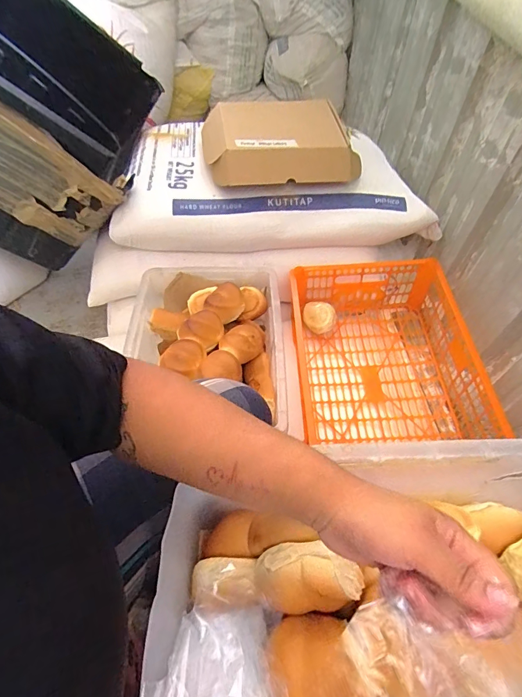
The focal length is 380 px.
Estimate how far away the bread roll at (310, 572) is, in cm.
32.1
